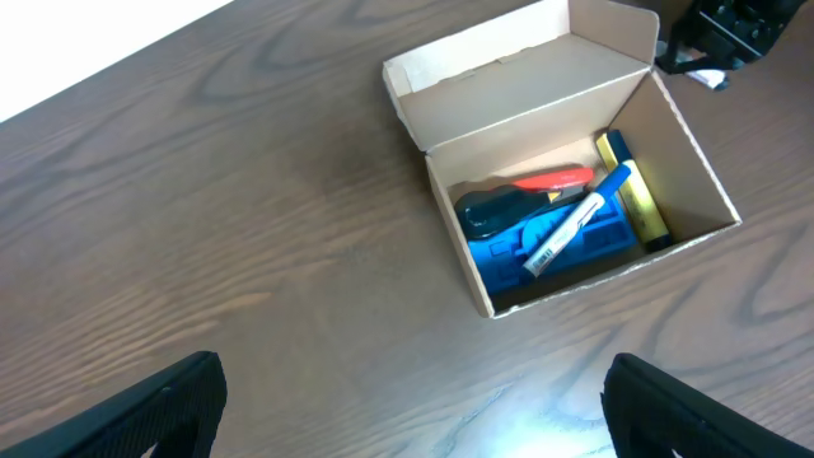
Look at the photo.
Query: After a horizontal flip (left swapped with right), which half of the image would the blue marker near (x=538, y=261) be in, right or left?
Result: left
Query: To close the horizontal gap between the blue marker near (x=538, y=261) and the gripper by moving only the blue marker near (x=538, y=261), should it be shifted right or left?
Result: left
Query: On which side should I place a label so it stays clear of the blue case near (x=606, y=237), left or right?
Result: left
